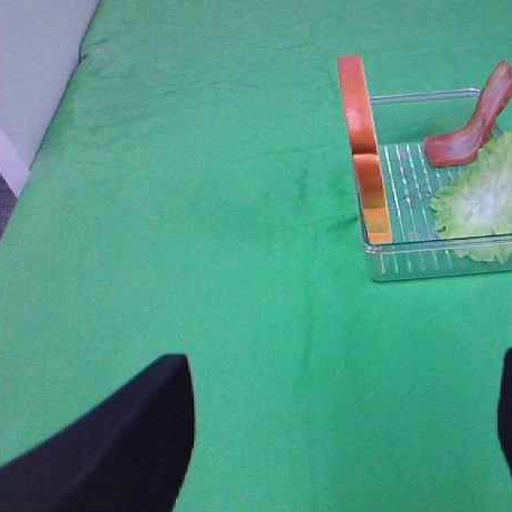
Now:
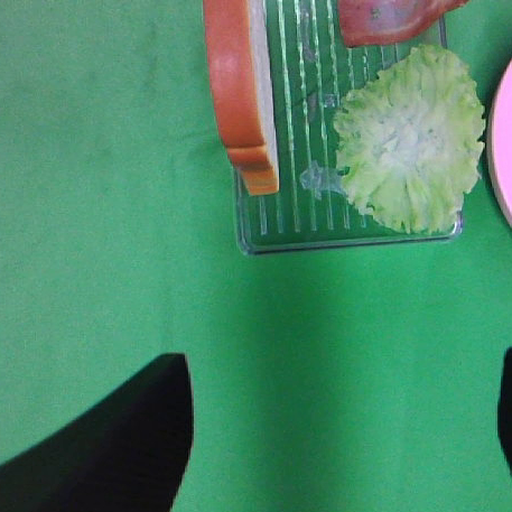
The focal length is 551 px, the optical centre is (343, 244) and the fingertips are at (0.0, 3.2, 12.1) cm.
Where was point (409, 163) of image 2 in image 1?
[491, 216]
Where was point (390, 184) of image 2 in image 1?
[480, 232]
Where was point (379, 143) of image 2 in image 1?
[466, 211]
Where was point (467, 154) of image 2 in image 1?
out of view
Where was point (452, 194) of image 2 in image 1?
out of view
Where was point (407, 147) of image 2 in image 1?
[488, 207]
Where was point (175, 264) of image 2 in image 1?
[316, 293]
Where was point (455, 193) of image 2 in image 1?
out of view
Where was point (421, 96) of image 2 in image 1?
[491, 171]
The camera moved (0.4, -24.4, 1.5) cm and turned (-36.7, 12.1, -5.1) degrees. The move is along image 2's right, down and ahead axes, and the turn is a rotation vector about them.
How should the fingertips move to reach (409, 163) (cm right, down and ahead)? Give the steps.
Same point in image 1: (491, 216)
Lens distortion: small
With the camera's turn undone = (491, 216) rotated by (36.7, -12.1, 5.1) degrees = (412, -189)
Shift in y = -189 - 163 = -352 px
Pixels from centre = -189 - 244 = -433 px
Depth = (focal length · move down - pixels from centre · move ahead) / shift = (551 · (-24.4) - (-433) · 1.5) / (-352) = (-13444.4 - (-649.5)) / (-352) = -12794.9 / (-352) = 36.3 cm
Right of the camera = (x - centre x) · depth / focal length = (409 - 343) · 36.3 / 551 = 4.3 cm
Down from the camera = (y - centre y) · depth / focal length = (163 - 244) · 36.3 / 551 = -5.3 cm
From the fingertips = (right, down, depth) - fingertips = (4.3, -5.3, 36.3) - (0.0, 3.2, 12.1) = (4.3, -8.5, 24.2) cm
Between the fingers? no
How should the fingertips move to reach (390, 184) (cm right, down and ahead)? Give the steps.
Same point in image 1: (480, 232)
Lens distortion: small
With the camera's turn undone = (480, 232) rotated by (36.7, -12.1, 5.1) degrees = (395, -167)
Shift in y = -167 - 184 = -351 px
Pixels from centre = -167 - 244 = -411 px
Depth = (focal length · move down - pixels from centre · move ahead) / shift = (551 · (-24.4) - (-411) · 1.5) / (-351) = (-13444.4 - (-616.5)) / (-351) = -12827.9 / (-351) = 36.5 cm
Right of the camera = (x - centre x) · depth / focal length = (390 - 343) · 36.5 / 551 = 3.1 cm
Down from the camera = (y - centre y) · depth / focal length = (184 - 244) · 36.5 / 551 = -4.0 cm
From the fingertips = (right, down, depth) - fingertips = (3.1, -4.0, 36.5) - (0.0, 3.2, 12.1) = (3.1, -7.2, 24.4) cm
Between the fingers? no
